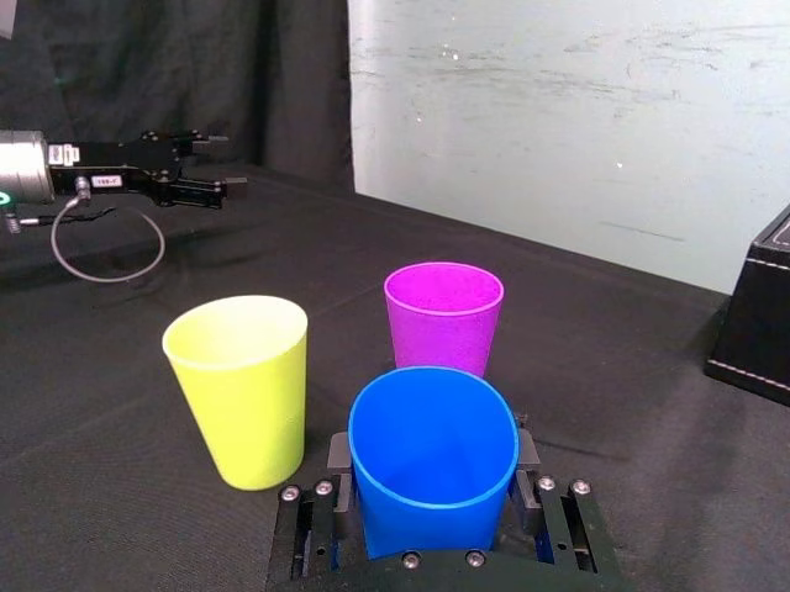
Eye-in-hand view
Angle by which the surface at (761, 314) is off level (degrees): 89°
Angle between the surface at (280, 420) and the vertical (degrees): 7°
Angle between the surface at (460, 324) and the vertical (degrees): 5°
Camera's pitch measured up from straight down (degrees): 63°
